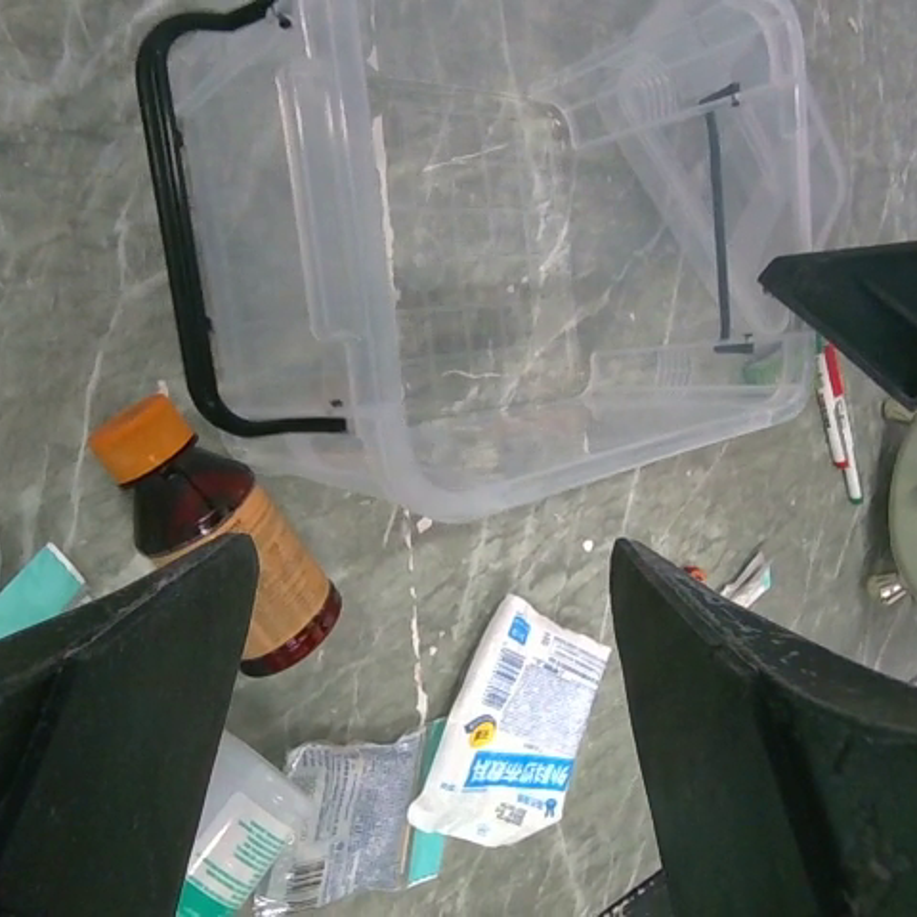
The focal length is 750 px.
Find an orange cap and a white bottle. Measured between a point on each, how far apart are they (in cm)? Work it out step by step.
Orange cap: pixel (142, 438), depth ≈ 22.9 cm
White bottle: pixel (253, 822), depth ≈ 25.0 cm
Offset across the image ≈ 13.1 cm
Depth offset = 25.0 - 22.9 = 2.1 cm
Total distance = √(offset across the image² + depth offset²) = √(13.1² + 2.1²) = 13.3 cm
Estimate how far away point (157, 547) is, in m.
0.235
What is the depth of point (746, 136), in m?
0.313
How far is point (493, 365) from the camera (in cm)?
36.1
